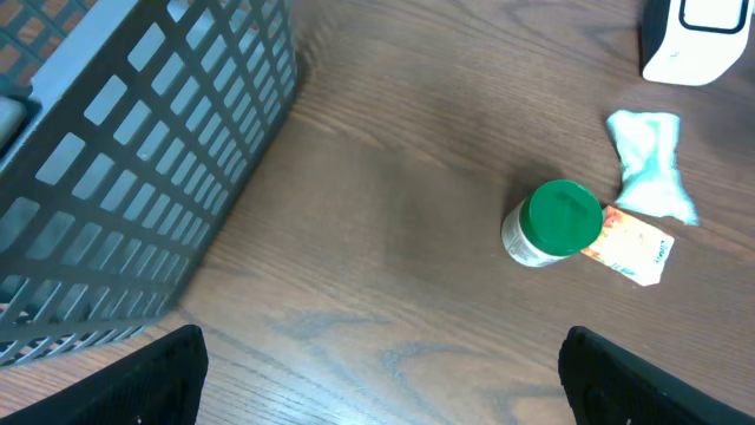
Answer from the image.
gap fingertips the jar:
280 mm
